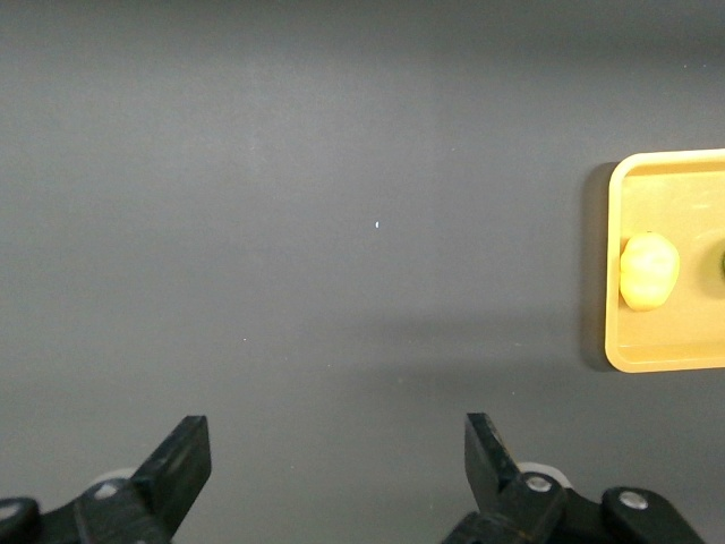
To slide the potato at (x=648, y=270) away from the centre of the photo, which side of it should I push, left or right? Answer: left
If you cut the photo in half but wanted to keep the part of the tray at (x=667, y=358), which half would you keep, left or right? Answer: right
